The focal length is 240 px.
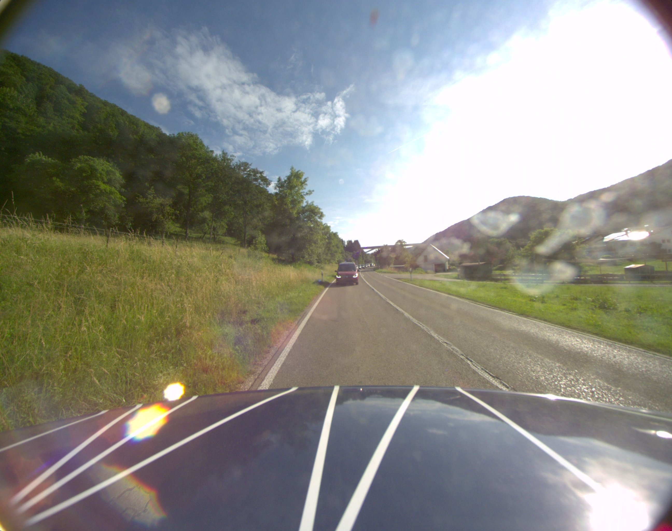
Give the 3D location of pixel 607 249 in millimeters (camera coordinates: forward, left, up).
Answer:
(77108, -88169, 6085)

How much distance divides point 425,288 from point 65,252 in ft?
50.5

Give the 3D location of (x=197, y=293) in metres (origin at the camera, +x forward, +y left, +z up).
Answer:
(7.85, 4.64, -0.85)

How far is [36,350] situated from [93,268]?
161 inches

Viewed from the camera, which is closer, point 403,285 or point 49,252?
point 49,252

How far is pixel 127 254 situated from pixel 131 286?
350 centimetres

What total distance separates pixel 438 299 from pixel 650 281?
3335 cm

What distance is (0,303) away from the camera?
4.04 m

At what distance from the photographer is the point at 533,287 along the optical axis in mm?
18310

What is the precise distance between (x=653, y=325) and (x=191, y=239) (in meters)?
51.4

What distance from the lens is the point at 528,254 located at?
4578cm

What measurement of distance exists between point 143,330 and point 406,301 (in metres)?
8.72

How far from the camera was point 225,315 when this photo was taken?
682 centimetres

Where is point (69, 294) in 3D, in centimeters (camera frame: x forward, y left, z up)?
(527, 598, -59)

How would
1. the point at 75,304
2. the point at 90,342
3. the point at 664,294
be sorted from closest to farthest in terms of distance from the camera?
the point at 90,342, the point at 75,304, the point at 664,294

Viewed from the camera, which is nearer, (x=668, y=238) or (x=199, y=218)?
(x=199, y=218)

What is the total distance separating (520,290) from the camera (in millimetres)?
16108

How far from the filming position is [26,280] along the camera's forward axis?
476cm

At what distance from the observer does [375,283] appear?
67.0ft

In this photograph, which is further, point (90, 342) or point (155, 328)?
point (155, 328)

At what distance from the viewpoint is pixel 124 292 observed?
6.22 metres

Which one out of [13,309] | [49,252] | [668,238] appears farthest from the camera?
[668,238]

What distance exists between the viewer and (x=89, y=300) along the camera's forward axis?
5226 mm
